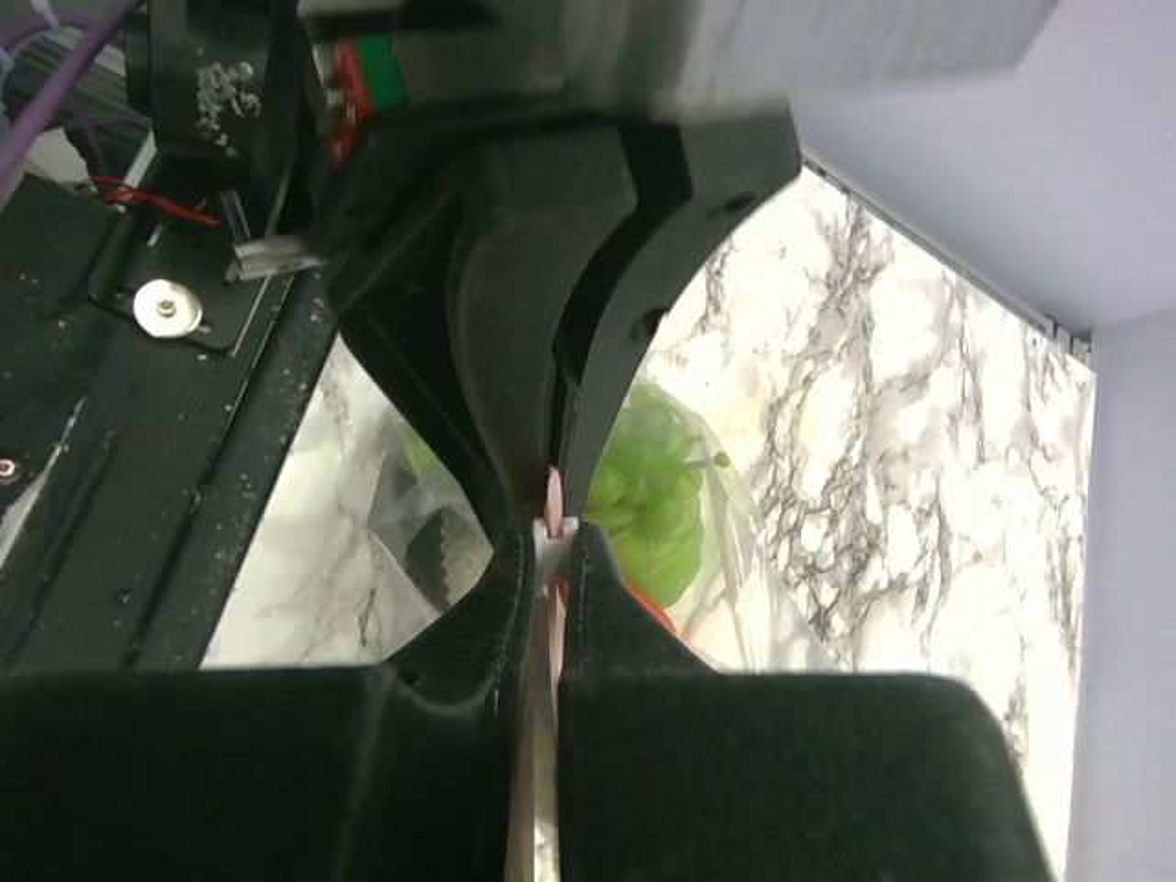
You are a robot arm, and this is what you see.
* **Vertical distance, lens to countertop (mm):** 405
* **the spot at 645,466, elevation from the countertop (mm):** 103
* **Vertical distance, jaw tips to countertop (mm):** 268
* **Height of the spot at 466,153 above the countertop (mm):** 329
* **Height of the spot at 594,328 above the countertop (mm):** 299
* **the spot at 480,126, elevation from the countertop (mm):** 333
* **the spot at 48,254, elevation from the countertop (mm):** 0
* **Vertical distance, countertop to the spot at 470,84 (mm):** 335
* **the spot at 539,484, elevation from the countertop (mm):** 266
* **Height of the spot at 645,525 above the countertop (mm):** 94
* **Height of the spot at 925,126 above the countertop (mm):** 53
